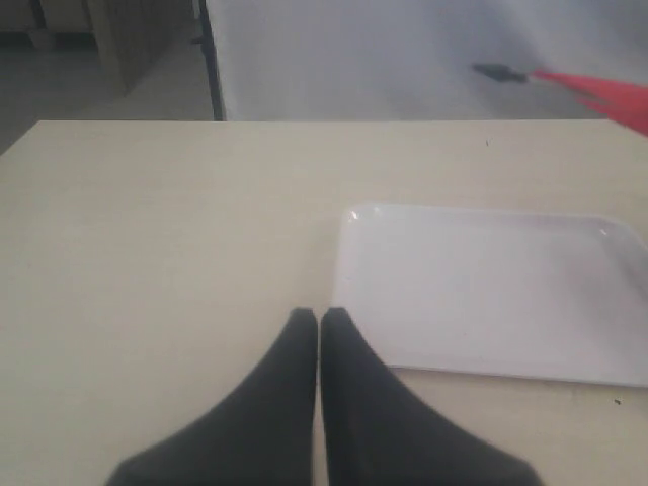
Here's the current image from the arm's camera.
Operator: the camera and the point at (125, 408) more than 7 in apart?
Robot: Yep
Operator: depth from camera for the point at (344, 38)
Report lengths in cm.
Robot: 79.0
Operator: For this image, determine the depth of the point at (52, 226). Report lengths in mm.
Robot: 473
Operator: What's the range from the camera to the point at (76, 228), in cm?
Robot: 47.0
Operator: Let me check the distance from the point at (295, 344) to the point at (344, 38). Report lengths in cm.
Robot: 76.1
